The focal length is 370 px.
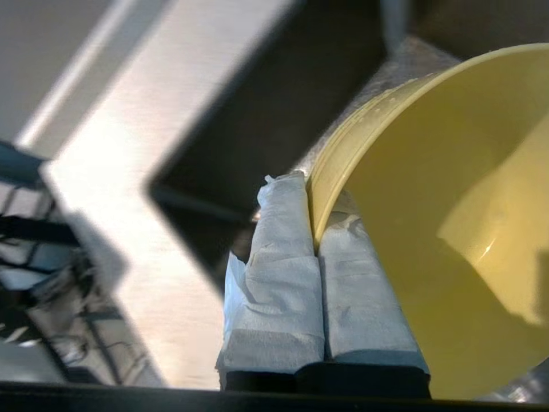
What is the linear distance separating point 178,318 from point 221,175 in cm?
20.4

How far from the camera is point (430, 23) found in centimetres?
52.4

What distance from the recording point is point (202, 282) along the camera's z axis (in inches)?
14.26

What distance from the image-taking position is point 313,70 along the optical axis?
0.484 m

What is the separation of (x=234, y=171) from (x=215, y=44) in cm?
16.5

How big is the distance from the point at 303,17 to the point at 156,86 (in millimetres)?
190

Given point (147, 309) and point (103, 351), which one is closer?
point (147, 309)

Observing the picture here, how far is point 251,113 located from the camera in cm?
46.1

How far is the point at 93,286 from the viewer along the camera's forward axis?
149.7 centimetres

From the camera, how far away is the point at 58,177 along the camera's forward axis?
0.483 m

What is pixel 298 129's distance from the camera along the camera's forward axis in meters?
0.540

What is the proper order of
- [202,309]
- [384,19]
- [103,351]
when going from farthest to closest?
[103,351], [384,19], [202,309]

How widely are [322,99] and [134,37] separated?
0.864ft

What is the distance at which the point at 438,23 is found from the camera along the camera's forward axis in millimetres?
514

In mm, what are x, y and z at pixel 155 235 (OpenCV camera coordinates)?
(-129, 32, 400)

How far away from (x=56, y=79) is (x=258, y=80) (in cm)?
25.4

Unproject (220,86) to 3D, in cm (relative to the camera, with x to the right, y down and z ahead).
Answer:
(-6.0, -13.4, 41.4)

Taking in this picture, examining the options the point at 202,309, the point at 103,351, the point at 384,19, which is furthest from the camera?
the point at 103,351

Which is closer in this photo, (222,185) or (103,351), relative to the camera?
(222,185)

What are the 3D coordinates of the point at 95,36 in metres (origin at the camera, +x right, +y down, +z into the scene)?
(-0.222, -0.210, 0.455)

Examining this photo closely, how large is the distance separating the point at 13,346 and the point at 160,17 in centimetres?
45.9

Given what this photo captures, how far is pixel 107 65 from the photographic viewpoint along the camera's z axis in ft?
1.530
